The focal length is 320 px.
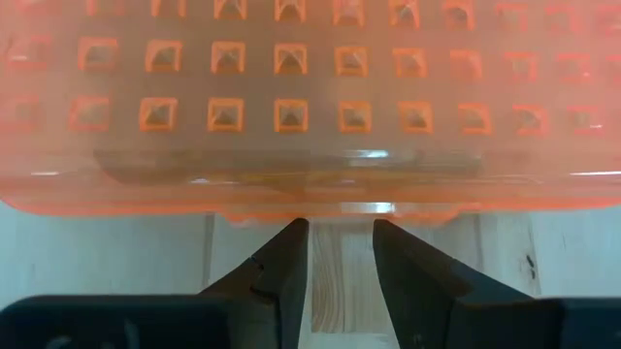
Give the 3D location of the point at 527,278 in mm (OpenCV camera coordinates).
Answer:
(98, 46, 141)

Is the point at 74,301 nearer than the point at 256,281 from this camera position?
Yes

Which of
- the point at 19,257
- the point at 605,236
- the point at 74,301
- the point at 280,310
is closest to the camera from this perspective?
the point at 74,301

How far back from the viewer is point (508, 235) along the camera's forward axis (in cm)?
14.5

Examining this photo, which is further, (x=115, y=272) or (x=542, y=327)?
(x=115, y=272)

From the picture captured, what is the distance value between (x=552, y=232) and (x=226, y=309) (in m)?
0.167

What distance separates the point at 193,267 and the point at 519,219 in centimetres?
15.0

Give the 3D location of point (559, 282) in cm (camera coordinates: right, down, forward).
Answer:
(11.3, 4.8, 14.2)

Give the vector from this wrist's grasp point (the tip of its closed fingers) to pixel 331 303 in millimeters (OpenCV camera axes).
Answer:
(-2, 34, 22)

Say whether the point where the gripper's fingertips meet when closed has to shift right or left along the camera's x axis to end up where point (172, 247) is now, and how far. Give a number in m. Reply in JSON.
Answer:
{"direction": "left", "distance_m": 0.069}

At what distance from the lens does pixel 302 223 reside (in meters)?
0.100

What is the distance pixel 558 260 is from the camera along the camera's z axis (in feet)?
0.473

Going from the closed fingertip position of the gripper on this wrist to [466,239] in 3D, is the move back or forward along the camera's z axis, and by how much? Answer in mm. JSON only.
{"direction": "forward", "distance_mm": 34}

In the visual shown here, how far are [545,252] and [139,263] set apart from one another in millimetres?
181

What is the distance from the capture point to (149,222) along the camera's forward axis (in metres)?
0.131

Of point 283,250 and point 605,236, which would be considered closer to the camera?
point 283,250

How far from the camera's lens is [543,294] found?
0.140m

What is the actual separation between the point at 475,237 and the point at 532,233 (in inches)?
1.10

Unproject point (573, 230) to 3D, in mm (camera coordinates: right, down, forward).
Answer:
(124, 25, 148)

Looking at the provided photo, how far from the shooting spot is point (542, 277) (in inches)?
5.59

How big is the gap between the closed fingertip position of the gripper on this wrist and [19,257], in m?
0.130

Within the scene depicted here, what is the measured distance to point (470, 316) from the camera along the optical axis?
0.053 metres

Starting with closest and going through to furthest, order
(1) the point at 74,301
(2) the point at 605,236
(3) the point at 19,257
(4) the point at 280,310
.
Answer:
(1) the point at 74,301
(4) the point at 280,310
(3) the point at 19,257
(2) the point at 605,236

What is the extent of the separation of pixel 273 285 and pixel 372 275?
84mm

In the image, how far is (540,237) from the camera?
14.6cm

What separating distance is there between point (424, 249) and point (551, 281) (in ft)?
0.345

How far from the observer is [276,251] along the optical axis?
78 mm
